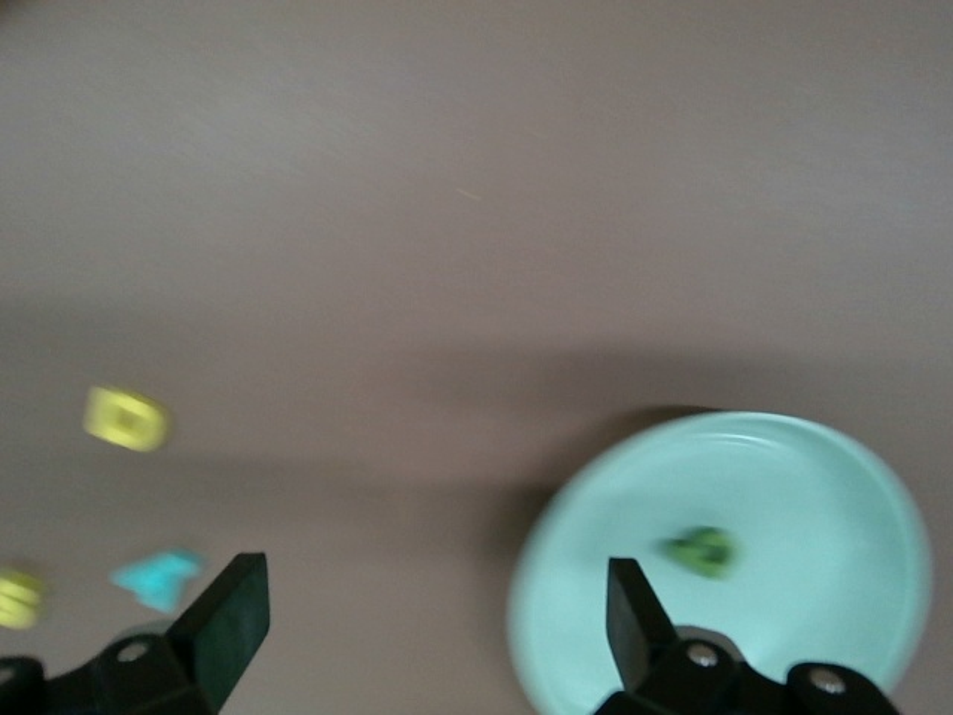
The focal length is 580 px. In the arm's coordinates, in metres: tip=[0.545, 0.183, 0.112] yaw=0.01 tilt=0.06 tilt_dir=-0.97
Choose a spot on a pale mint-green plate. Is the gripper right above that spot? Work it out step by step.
Pale mint-green plate: pixel (825, 581)
Going straight down, the gripper lands at: (447, 442)
Error right in the picture ≈ 0.196 m
Error up in the picture ≈ -0.079 m
Picture right, in the arm's axes = (cos(yaw), sin(yaw)) = (cos(0.01), sin(0.01)) = (1.000, 0.010)
Picture up, in the arm's axes = (-sin(yaw), cos(yaw)) = (-0.010, 1.000)
Move = error right × picture right + error up × picture up = 0.196 × (1.000, 0.010) + (-0.079) × (-0.010, 1.000) = (0.197, -0.077) m
New position = tip + move = (0.545, 0.183) + (0.197, -0.077) = (0.742, 0.106) m
Distance to move = √(0.197² + (-0.077)²) = 0.212 m
Lined up (within 0.02 m)? 0.212 ≥ 0.02, so no
